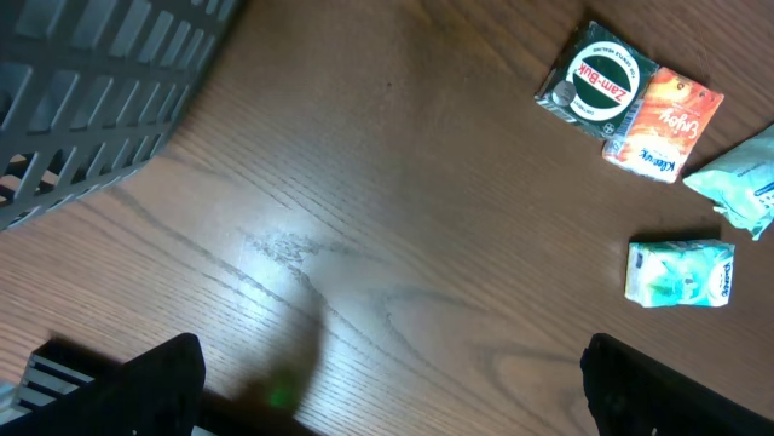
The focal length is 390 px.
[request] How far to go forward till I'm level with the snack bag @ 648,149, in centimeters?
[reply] Roughly 21.7 cm.
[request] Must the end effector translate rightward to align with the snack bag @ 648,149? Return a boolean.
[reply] True
